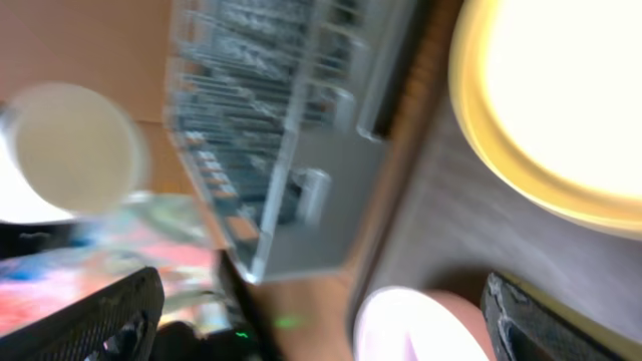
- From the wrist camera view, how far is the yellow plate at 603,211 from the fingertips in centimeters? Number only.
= 15.8
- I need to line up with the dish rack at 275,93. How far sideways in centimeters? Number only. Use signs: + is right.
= -6.1
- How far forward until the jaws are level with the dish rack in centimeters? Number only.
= 37.7
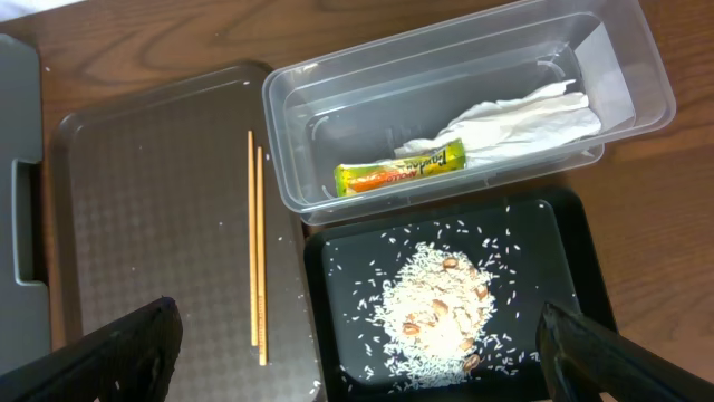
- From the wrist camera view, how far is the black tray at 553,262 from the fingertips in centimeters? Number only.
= 33.5
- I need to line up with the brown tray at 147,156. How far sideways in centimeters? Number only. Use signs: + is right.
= -25.4
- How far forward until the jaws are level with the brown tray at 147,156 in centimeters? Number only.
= 34.7
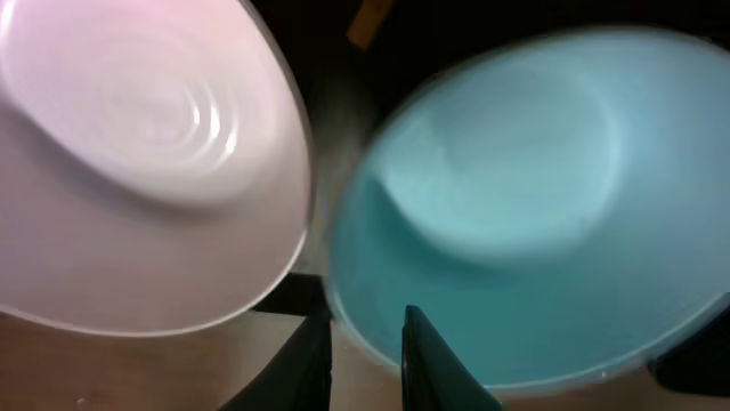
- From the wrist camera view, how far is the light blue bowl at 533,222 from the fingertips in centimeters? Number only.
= 8.5
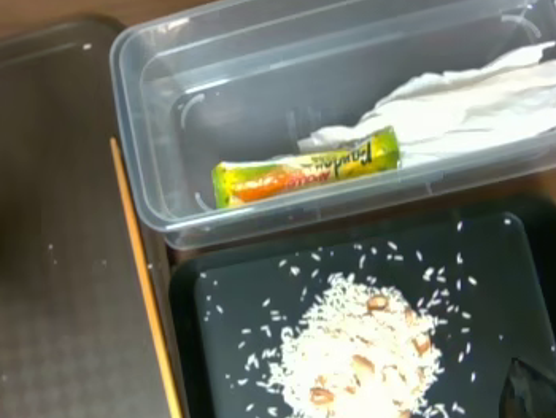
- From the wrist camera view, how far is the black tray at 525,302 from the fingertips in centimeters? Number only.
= 33.5
